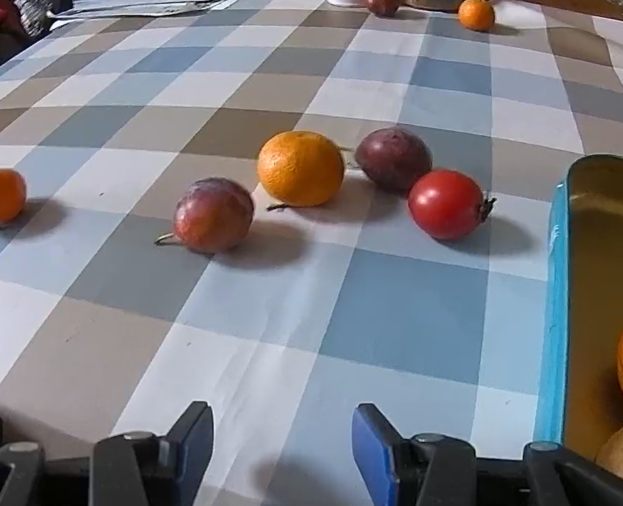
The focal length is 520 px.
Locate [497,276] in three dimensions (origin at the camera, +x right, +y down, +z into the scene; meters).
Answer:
(0.086, 0.010, 0.234)

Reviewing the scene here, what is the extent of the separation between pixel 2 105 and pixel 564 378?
50.8cm

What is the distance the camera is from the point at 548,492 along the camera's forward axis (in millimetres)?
69

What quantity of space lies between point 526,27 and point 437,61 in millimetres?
166

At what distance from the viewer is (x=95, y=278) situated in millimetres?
245

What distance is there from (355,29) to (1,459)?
0.51m

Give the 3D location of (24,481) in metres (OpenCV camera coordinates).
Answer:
(-0.045, 0.035, 0.068)

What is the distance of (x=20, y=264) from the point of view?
0.841ft

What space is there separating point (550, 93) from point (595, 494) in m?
0.38

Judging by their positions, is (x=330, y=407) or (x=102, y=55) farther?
(x=102, y=55)

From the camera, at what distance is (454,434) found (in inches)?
6.95

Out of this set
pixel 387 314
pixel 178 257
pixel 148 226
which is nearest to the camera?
pixel 387 314

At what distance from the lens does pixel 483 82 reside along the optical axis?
39.3cm

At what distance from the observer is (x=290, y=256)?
250mm

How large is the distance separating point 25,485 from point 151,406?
127 mm

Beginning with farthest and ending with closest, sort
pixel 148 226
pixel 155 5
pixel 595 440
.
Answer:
pixel 155 5 > pixel 148 226 > pixel 595 440

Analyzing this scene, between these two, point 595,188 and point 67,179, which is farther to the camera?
point 67,179

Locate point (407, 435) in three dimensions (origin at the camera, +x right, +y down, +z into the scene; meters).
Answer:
(0.035, 0.065, 0.178)

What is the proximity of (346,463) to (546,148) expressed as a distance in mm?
249

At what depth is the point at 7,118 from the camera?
0.41 metres

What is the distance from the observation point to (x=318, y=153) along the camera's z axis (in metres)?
0.26

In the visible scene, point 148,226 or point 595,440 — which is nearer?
point 595,440

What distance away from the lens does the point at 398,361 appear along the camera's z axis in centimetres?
20.2
